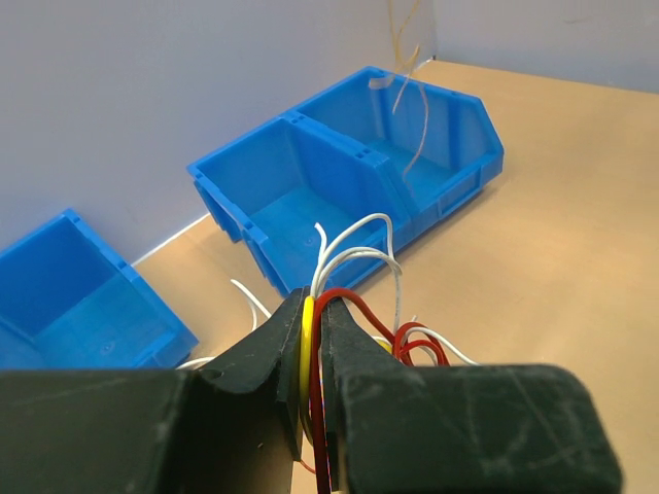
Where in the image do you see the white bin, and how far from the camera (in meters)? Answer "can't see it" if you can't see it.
can't see it

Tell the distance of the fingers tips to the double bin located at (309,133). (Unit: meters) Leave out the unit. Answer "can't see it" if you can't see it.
0.379

